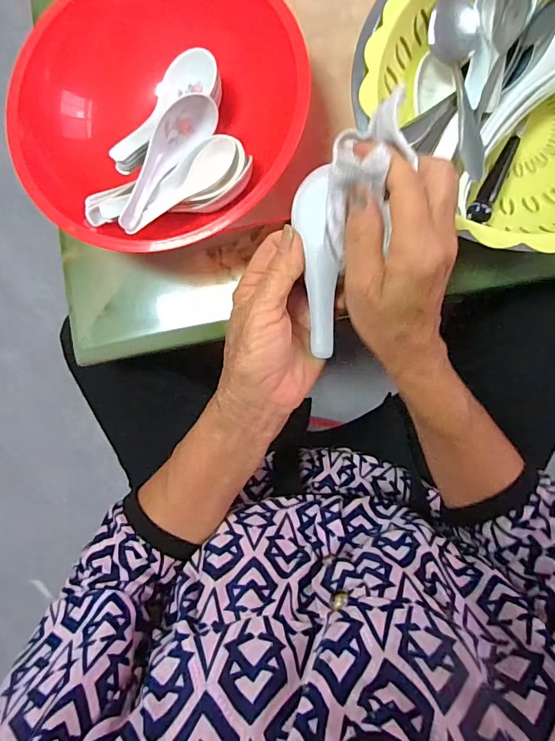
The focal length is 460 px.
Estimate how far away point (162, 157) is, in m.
0.367
